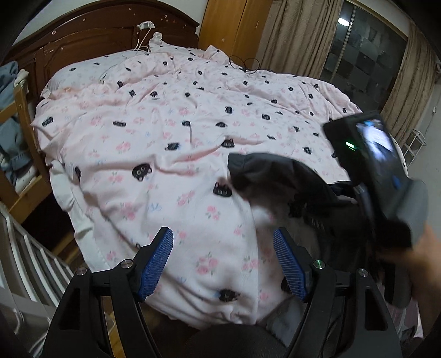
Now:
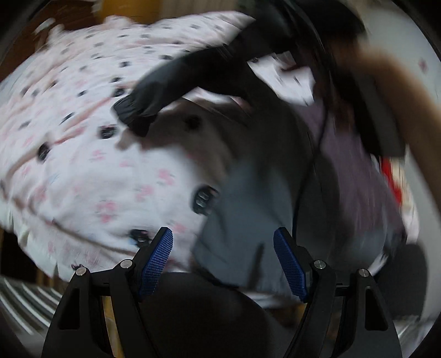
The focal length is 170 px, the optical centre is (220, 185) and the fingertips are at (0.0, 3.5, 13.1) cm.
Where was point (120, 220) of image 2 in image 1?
[215, 276]
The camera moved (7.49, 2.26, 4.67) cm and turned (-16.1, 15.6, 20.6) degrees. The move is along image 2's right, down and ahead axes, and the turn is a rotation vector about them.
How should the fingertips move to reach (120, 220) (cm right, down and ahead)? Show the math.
Match in image 1: (215, 276)
Lens distortion: too large to triangulate
Depth ≈ 14.3 cm
Right of the camera ≈ -9.8 cm
Down from the camera ≈ 3.4 cm
From the fingertips = (right, down, depth) - fingertips = (-9.8, 3.4, 14.3) - (0.0, 3.5, 13.1) = (-9.8, -0.1, 1.2) cm
Would closing now pinch that exact spot? no
